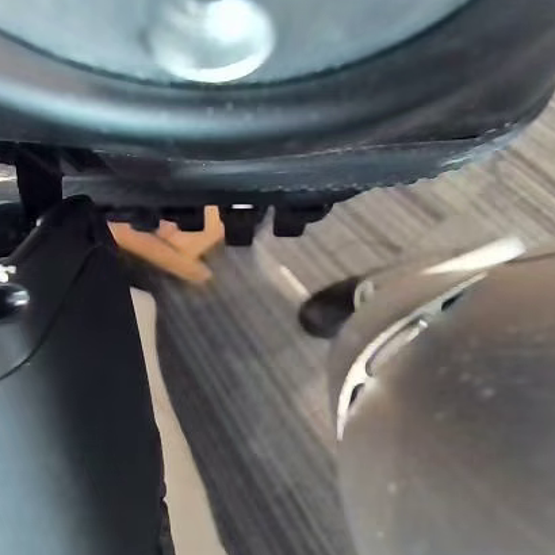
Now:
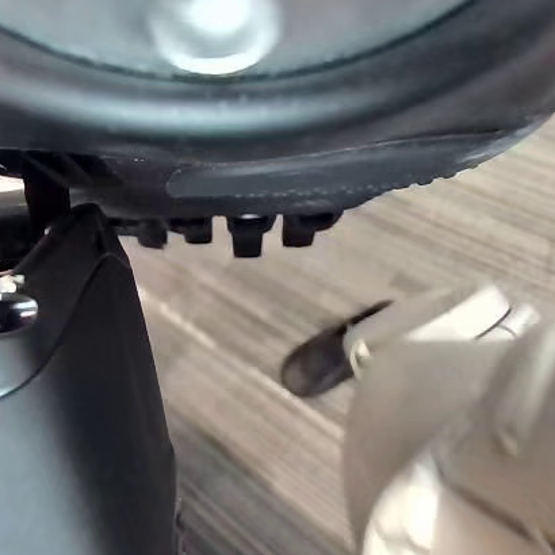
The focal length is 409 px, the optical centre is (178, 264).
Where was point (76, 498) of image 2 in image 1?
moved
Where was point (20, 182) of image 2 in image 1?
moved
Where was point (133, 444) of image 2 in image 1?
on the gripper
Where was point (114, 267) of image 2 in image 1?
on the gripper
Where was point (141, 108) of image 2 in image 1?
moved
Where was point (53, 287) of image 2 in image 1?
on the gripper
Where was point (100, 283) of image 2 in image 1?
on the gripper
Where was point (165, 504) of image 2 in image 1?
on the gripper
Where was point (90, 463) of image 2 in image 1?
on the gripper
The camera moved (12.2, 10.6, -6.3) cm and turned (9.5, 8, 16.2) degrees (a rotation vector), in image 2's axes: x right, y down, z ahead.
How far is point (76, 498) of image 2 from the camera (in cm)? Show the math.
Match in image 1: it moved, so can't triangulate
Estimated depth ≈ 6.0 cm
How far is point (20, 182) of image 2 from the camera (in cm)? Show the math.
Match in image 1: it moved, so can't triangulate
Estimated depth ≈ 6.0 cm
